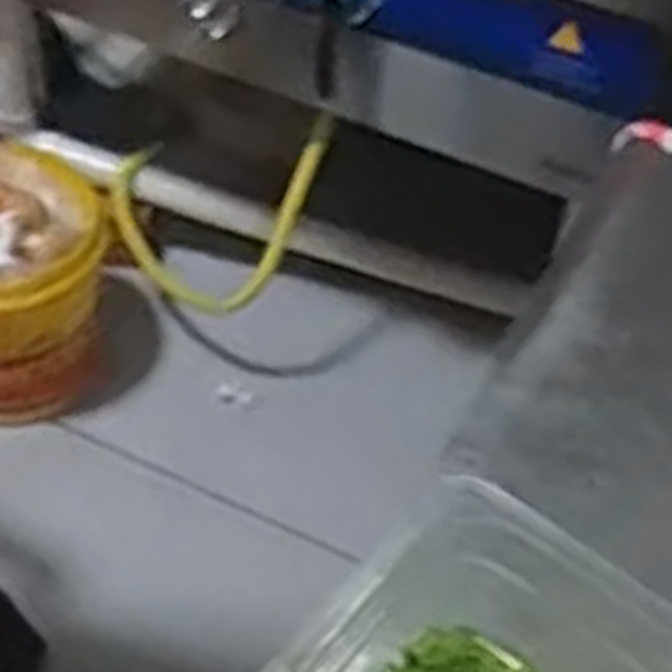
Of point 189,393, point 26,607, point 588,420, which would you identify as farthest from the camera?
point 189,393

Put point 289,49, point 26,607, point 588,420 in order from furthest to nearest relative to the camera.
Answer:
point 26,607 → point 289,49 → point 588,420

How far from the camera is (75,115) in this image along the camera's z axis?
2050mm

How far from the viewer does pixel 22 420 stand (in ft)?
5.944

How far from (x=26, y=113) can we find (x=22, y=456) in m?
0.557

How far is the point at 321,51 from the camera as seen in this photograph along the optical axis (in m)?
1.485

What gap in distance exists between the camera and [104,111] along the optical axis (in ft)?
6.700

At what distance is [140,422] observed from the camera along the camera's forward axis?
185.3cm

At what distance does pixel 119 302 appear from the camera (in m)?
1.908

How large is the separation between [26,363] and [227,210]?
1.557ft

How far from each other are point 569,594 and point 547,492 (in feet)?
0.335

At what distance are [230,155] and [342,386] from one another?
38.9cm

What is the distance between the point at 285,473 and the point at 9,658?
0.509 m

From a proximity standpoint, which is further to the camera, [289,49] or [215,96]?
[215,96]

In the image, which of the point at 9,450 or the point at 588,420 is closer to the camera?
the point at 588,420

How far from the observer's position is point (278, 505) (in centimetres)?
181.8

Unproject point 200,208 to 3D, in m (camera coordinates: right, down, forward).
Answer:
(-0.205, -0.190, 2.042)

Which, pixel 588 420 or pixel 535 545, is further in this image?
pixel 588 420

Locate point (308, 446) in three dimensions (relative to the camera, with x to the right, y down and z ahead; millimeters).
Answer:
(-39, 154, 1872)

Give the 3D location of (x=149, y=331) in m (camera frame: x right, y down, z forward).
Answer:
(-0.263, -0.005, 1.897)

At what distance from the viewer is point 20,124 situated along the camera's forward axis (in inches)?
81.19

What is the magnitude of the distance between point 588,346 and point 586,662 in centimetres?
23.9

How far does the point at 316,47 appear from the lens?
147.7 cm
